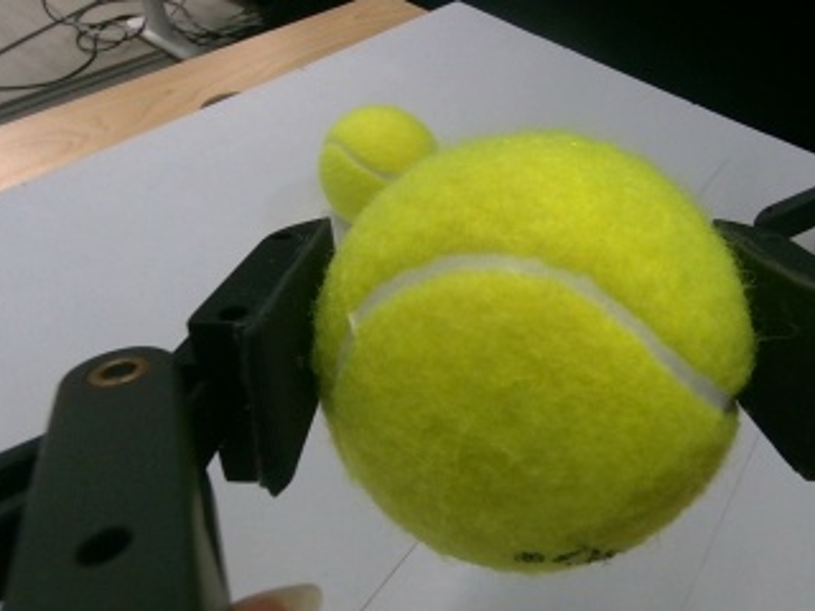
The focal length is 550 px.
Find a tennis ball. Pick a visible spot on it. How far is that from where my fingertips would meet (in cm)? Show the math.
Where the fingertips would meet: pixel (507, 281), depth: about 10.8 cm
Tennis ball: pixel (533, 334), depth: about 7.2 cm
Forward = object depth - fingertip depth = 7.2 - 10.8 = -3.6 cm
Right of the fingertips: about 0.2 cm
Down from the fingertips: about 0.8 cm
Distance = sqrt(forward^2 + right^2 + down^2) = sqrt((-3.6)^2 + 0.2^2 + 0.8^2) = 3.7 cm
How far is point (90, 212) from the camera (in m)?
0.301
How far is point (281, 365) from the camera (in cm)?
8.3
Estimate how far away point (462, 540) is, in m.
0.084
